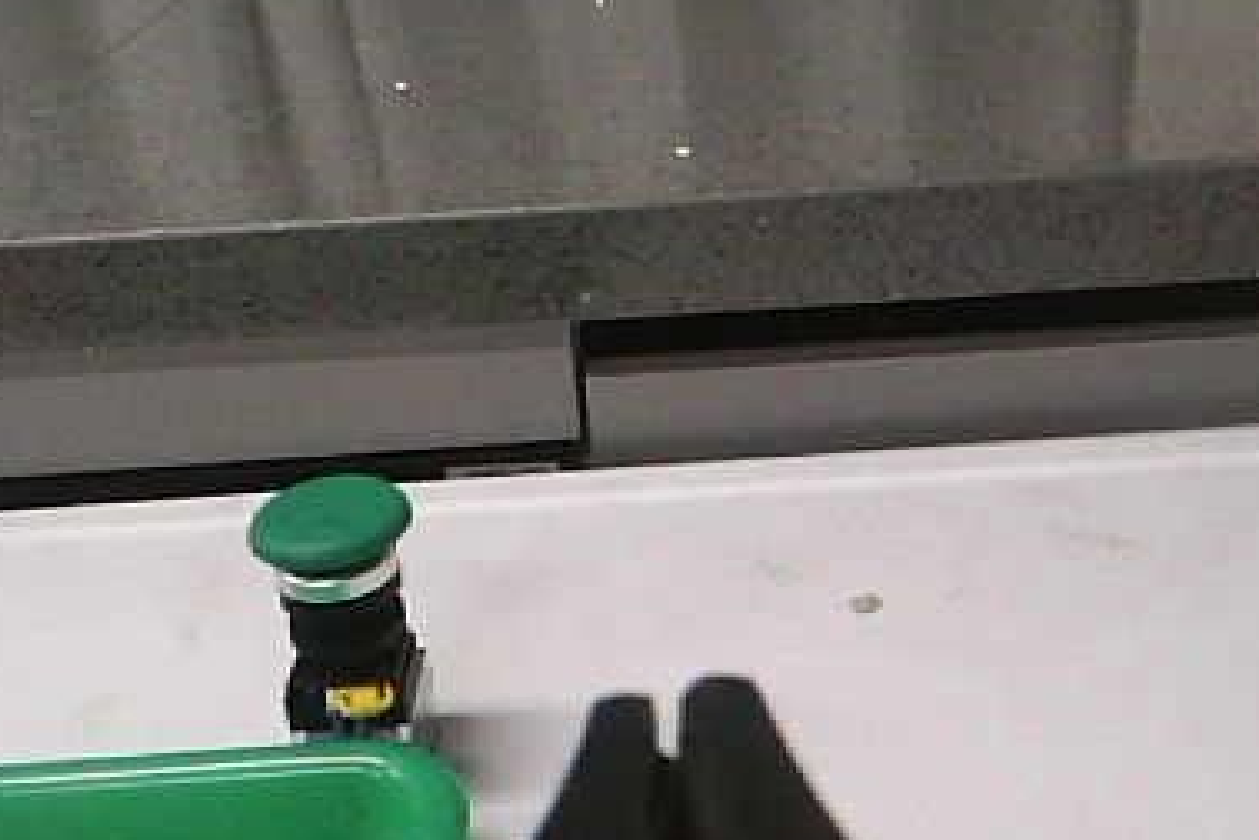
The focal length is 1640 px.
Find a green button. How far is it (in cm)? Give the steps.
Location: (324, 525)
Edge pixels: (250, 541), (410, 509)
Size in pixels = sqrt((410 - 250)^2 + (541 - 509)^2) = 163 px
Real size: about 3.8 cm
Depth = focal length * real size / size in pixels = 1640 * 3.8 / 163 = 38.2 cm
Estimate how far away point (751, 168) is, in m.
0.542
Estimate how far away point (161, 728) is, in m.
0.451
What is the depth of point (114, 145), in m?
0.620
